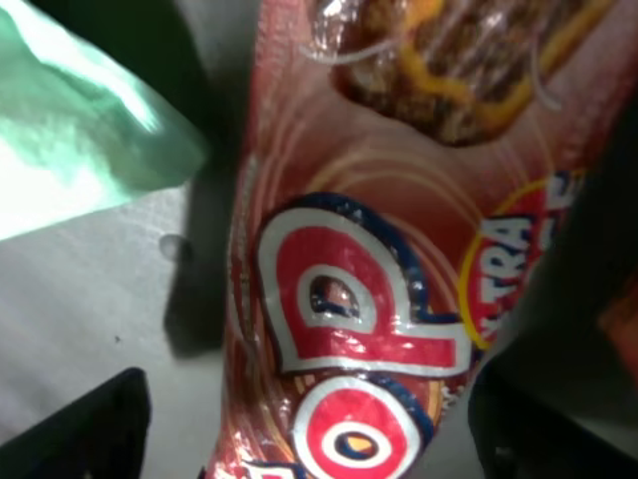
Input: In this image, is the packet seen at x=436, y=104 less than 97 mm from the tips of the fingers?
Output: Yes
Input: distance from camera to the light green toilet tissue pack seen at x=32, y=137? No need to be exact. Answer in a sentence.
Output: I'd estimate 58 mm.
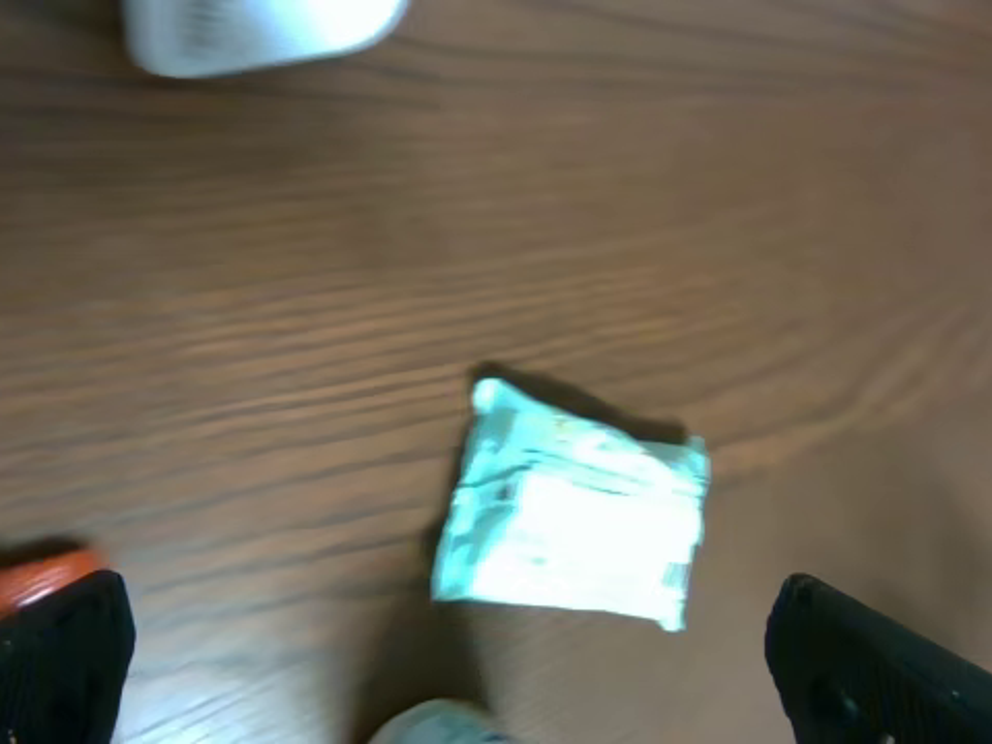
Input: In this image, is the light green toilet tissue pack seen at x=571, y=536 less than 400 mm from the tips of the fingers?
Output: Yes
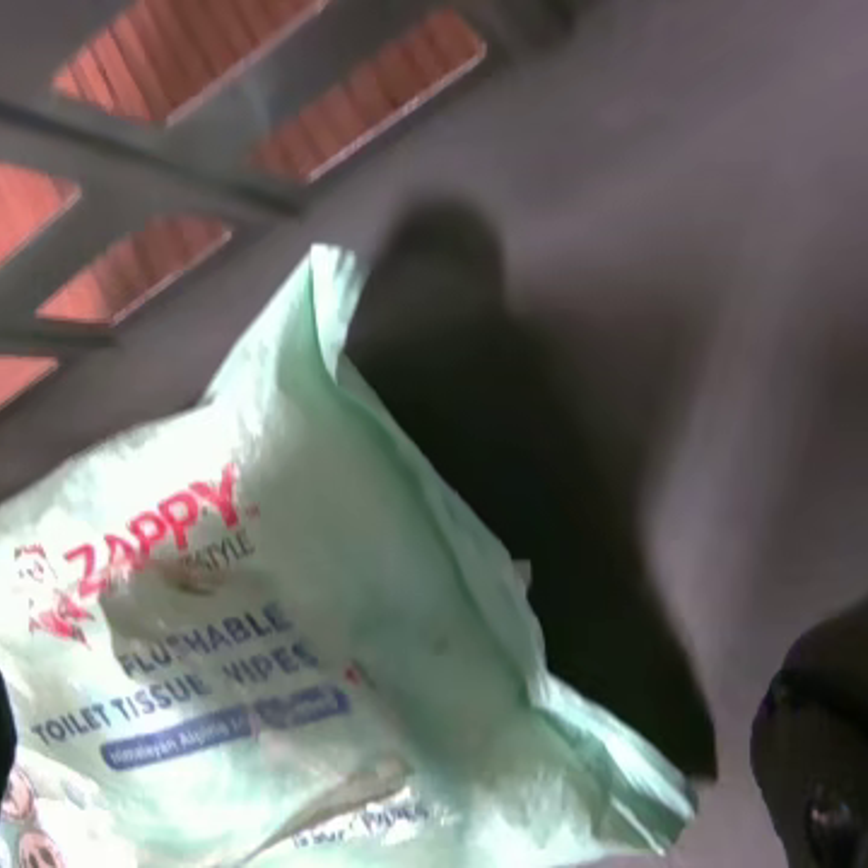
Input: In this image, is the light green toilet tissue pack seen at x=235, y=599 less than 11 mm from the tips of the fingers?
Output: No
